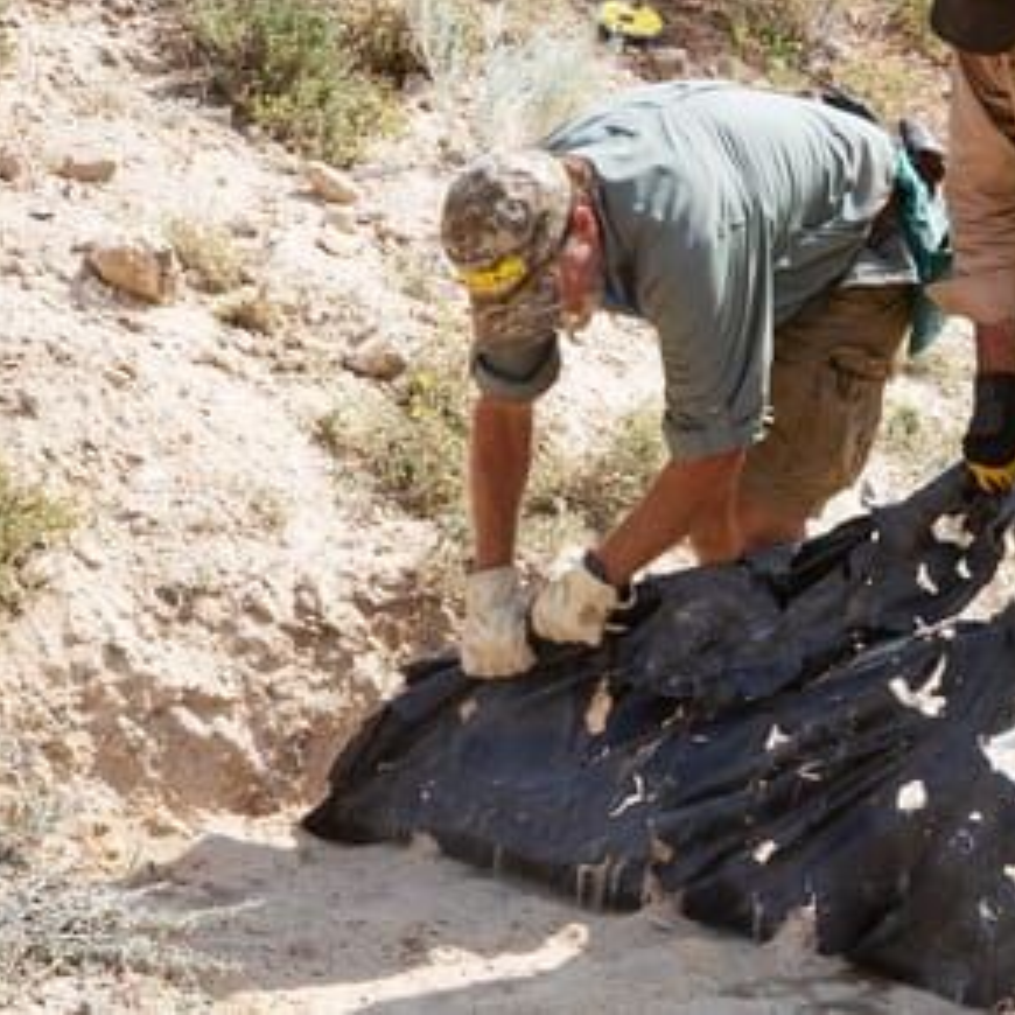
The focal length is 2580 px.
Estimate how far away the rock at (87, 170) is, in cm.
603.1
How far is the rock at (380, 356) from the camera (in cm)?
594.5
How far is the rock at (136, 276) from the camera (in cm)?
568.0
